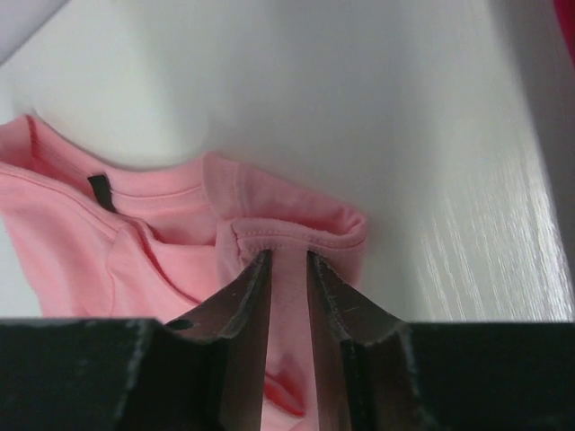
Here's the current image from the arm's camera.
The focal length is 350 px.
please estimate depth for the shirt seen at (x=135, y=242)
Report lengths in centimetres. about 18.8 cm
How far is the spot at (x=366, y=184) from me, looking through this camera in centimetres? about 14.4 cm
How far into the scene is the spot at (x=49, y=180), counting from the camera in centimetres? about 20.5 cm
Say which is more distant from the camera: the spot at (x=134, y=131) or the spot at (x=356, y=65). the spot at (x=134, y=131)
Camera-to-spot at (x=464, y=49) range in centimetres? about 12.0 cm
how far is the spot at (x=101, y=50) from the spot at (x=165, y=190) in real life
Report lengths in centimetres. about 8.4 cm
How far away does the spot at (x=101, y=50) sit from the point where this was shot in centimetres? about 18.8 cm
